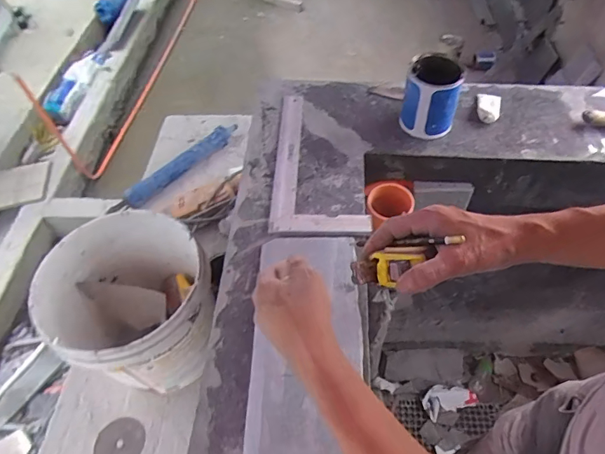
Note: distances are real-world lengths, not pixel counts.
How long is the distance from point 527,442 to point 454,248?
1.018 feet

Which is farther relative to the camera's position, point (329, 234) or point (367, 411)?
point (329, 234)

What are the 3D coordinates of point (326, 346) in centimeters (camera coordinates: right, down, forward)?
(2.1, 9.8, 35.4)

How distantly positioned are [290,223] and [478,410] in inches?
53.76

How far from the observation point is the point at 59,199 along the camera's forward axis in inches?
88.70

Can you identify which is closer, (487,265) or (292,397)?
(487,265)

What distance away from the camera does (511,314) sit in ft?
4.942

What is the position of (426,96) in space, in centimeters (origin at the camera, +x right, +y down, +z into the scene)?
(21.9, -22.9, 74.5)

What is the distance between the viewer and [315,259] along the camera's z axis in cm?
66.0

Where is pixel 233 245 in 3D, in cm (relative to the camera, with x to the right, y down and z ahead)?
(-11.1, 3.0, 71.2)

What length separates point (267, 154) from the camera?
830 millimetres

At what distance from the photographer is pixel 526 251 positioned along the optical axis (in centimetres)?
40.2

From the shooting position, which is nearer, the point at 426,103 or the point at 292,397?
the point at 292,397

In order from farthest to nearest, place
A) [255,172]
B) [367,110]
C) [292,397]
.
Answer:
1. [367,110]
2. [255,172]
3. [292,397]

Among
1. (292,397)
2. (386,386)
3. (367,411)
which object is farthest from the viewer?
(386,386)

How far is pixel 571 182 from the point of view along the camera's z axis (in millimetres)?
828

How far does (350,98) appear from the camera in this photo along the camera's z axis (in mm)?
909

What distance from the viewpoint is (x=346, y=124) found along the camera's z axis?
0.868 meters

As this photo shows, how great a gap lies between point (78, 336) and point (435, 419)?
1.294 meters

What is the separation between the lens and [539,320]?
1526 mm

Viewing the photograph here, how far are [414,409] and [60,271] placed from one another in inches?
52.36

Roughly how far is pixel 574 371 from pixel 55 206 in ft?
8.200

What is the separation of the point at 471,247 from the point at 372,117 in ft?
1.783
